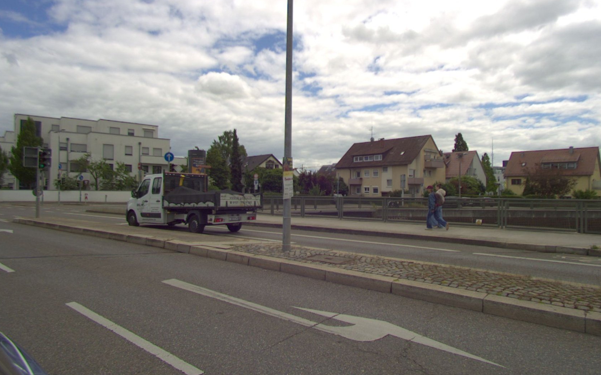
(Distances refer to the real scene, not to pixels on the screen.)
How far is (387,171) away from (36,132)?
53.0m

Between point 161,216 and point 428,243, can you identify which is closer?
point 428,243

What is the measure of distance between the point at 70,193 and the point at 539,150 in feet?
265

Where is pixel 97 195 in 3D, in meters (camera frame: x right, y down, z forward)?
(-28.19, 1.13, 50.26)

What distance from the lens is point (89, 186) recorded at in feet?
176

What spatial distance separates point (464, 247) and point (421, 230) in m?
2.85

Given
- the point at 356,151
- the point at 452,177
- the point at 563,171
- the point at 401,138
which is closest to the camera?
the point at 563,171

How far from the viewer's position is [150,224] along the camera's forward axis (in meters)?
14.3

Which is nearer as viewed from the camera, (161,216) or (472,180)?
(161,216)

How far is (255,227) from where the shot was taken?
12.0 m

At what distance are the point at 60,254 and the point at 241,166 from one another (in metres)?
70.7

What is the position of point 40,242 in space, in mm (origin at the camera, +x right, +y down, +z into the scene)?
(-7689, 1567, 10775)

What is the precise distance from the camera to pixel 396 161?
186ft

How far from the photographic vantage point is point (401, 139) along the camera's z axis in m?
61.8

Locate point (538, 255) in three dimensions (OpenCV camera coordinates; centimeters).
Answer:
(587, 162, 874)

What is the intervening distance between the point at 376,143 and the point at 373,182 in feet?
30.7

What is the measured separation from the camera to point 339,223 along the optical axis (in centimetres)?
1597

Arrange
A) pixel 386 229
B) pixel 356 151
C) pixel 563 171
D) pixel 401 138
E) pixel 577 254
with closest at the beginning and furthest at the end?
pixel 577 254, pixel 386 229, pixel 563 171, pixel 401 138, pixel 356 151

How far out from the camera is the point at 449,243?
11048 millimetres

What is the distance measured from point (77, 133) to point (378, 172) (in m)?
47.6

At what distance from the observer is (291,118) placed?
7424 mm

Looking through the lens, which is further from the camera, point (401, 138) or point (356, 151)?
point (356, 151)

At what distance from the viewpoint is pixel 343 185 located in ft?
209
